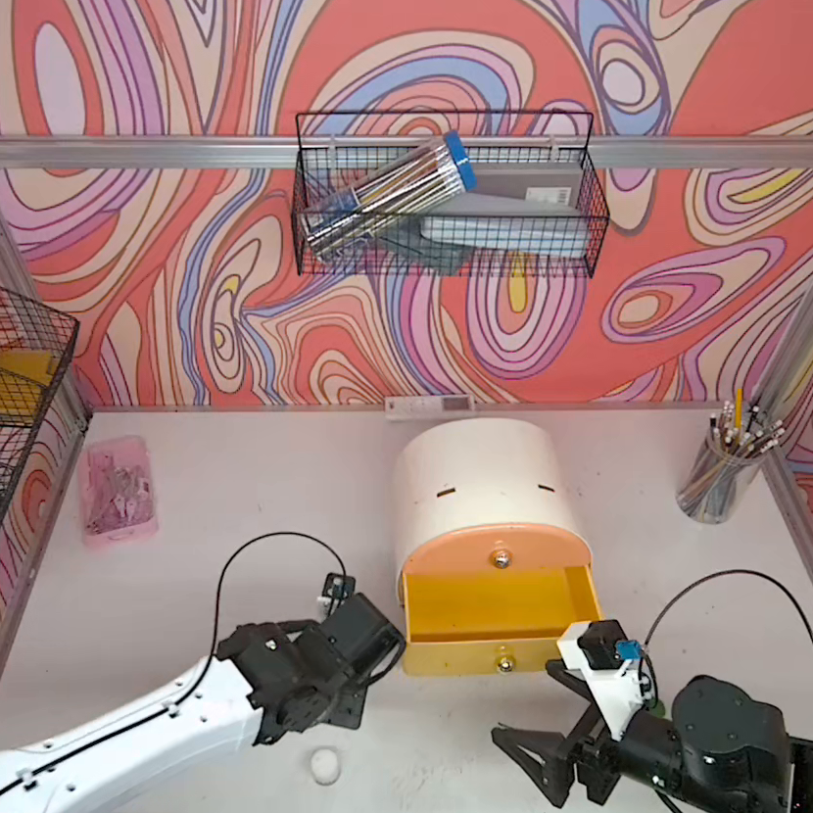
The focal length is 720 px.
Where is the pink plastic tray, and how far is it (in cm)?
(119, 507), 107.3 cm
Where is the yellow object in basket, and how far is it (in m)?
(13, 388), 0.796 m
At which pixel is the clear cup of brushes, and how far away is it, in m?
(722, 472), 1.004 m
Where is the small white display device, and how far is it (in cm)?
(395, 408), 121.4 cm
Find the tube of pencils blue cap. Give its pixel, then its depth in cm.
(362, 209), 81.0 cm
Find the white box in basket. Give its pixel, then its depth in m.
(507, 209), 0.901 m
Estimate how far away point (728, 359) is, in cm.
120.3
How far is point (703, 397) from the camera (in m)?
1.267
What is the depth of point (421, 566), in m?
0.800
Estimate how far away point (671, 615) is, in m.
0.567
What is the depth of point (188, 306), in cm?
111.2
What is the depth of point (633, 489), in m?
1.113
